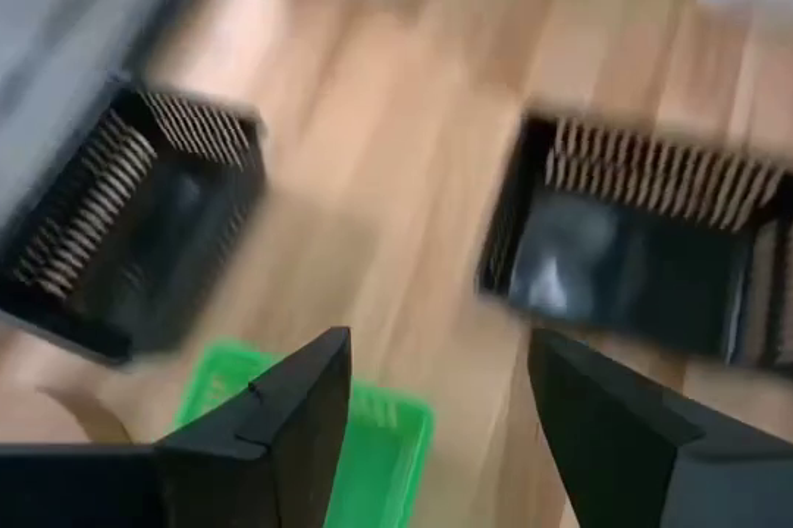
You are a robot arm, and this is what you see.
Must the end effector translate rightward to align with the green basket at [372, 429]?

no

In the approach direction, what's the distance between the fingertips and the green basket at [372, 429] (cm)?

10.7

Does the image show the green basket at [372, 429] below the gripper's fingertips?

yes

